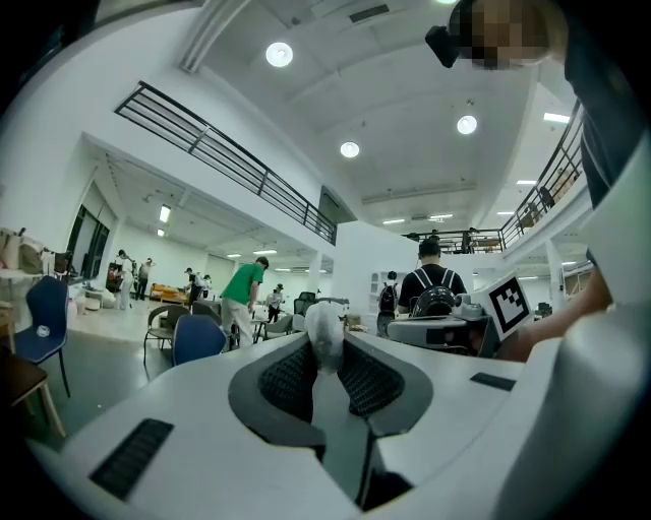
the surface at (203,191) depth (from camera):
2.00 m
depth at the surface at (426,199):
6.56 m
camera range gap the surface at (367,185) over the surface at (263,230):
2.63 m
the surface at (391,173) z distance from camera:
5.55 m
